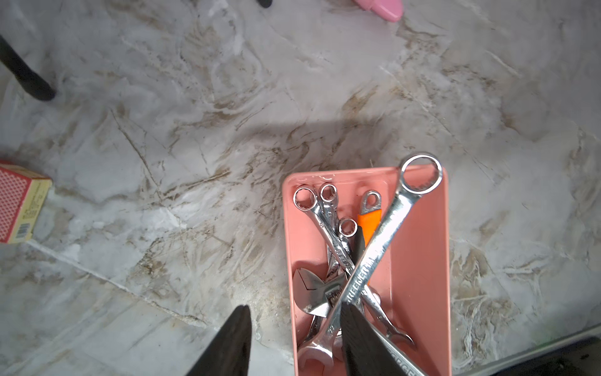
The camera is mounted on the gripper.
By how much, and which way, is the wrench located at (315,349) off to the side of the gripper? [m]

Right 0.021m.

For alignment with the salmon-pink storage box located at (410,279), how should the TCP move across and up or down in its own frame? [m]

Right 0.133m, down 0.108m.

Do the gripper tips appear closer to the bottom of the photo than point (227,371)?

No.

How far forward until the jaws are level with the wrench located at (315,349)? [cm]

7.6cm.

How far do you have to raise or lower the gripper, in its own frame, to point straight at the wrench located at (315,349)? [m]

Down 0.165m.

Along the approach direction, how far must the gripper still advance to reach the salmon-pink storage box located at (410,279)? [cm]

11.6cm.

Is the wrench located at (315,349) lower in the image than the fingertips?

Yes.

